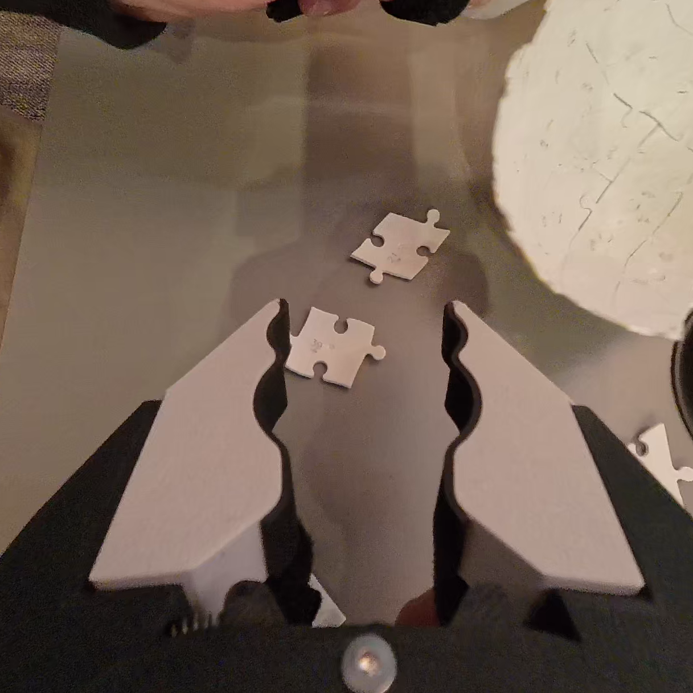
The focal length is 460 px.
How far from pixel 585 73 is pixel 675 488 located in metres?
0.157

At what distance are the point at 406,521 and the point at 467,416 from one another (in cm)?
8.2

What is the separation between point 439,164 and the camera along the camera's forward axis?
0.205 metres

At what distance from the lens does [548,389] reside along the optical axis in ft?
0.310

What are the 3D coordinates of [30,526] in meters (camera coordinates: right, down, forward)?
(-0.046, 0.027, 0.070)

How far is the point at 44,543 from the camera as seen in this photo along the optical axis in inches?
2.65

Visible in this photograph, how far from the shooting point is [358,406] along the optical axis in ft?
0.579

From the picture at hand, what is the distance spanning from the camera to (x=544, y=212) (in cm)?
17.1

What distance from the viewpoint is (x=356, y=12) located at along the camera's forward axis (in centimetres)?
22.5

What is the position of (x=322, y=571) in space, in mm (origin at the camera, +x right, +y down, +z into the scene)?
(-8, 79, 161)

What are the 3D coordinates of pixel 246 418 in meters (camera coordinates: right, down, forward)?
(-0.019, 0.014, 0.088)

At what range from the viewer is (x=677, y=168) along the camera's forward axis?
0.541 feet

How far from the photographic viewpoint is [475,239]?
196mm

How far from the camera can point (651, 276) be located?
0.164m

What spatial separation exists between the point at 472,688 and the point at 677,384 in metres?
0.182

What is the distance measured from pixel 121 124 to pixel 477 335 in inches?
7.19
